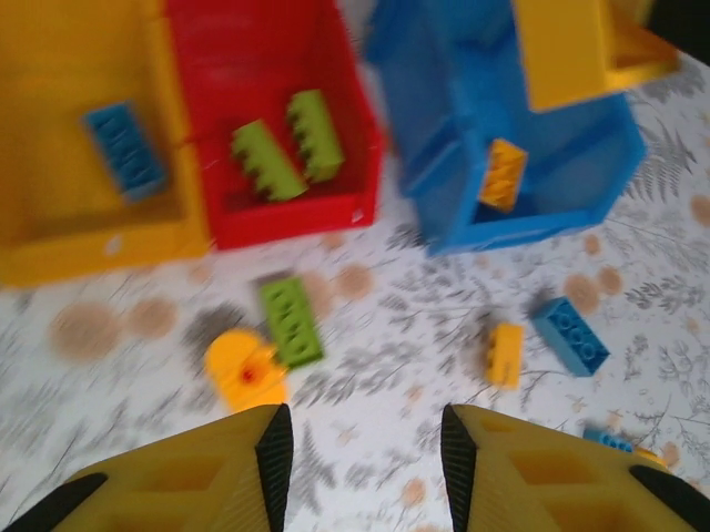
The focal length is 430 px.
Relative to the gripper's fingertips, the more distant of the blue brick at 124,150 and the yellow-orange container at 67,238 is the blue brick.
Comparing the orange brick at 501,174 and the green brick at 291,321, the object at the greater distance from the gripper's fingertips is the orange brick.
